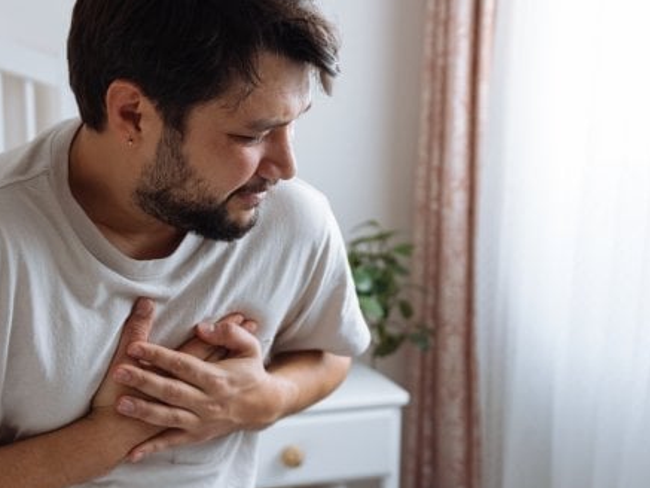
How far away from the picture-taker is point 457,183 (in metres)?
2.11

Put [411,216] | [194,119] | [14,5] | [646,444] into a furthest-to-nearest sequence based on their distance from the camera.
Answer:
[411,216] > [14,5] > [646,444] > [194,119]

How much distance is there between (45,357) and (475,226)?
135cm

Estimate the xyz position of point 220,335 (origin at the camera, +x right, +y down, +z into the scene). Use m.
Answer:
(-0.12, 0.10, 1.05)

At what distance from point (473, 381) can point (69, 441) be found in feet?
4.50

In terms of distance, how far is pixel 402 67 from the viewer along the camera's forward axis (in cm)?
235

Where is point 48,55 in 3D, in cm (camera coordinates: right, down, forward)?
(-59, -40, 204)

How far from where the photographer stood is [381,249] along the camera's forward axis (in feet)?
7.76

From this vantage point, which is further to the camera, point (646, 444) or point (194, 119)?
point (646, 444)

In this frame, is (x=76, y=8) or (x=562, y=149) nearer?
(x=76, y=8)

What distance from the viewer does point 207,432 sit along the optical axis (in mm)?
1047

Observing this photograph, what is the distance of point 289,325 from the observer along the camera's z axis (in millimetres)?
1216

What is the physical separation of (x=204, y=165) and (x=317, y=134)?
4.55ft

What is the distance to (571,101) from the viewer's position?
1791 mm

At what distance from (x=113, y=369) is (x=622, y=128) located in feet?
3.43

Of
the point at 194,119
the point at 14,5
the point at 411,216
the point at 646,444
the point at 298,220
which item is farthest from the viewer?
the point at 411,216

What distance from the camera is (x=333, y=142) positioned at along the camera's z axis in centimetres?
233

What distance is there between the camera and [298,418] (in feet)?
6.15

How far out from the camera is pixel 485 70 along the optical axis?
2046mm

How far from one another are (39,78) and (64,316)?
1208 mm

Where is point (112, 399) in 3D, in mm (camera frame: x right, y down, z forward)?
(-219, 160, 980)

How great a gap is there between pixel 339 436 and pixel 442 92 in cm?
81
